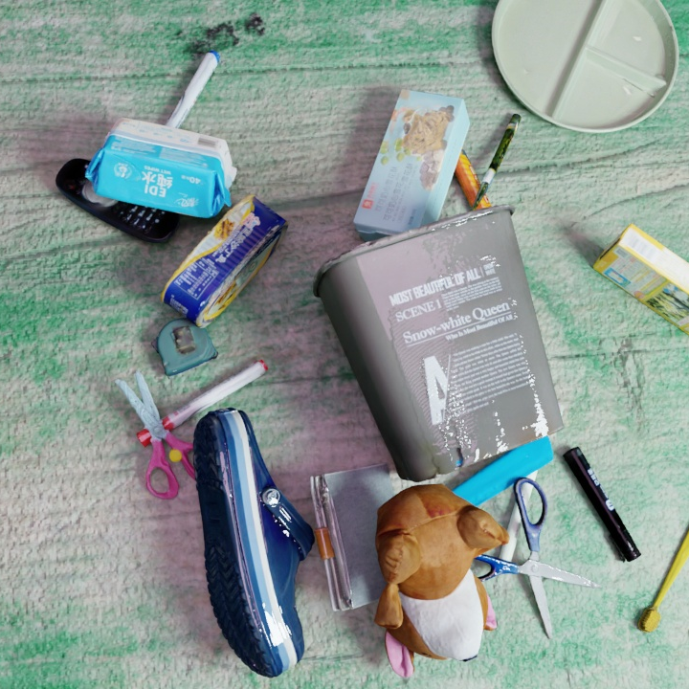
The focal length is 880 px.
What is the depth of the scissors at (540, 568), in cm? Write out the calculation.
Edges: (522, 477), (551, 637)
Real size across the line of sight ≈ 16.5 cm
Apparent size = √((551 − 522)² + (637 − 477)²) = 163 px
Depth = focal length × real size ÷ apparent size = 880 × 16.5 ÷ 163 = 89.1 cm
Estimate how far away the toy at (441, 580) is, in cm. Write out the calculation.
Edges: (411, 486), (409, 676)
Real size across the line of sight ≈ 17.4 cm
Apparent size = √((411 − 409)² + (676 − 486)²) = 190 px
Depth = focal length × real size ÷ apparent size = 880 × 17.4 ÷ 190 = 80.6 cm
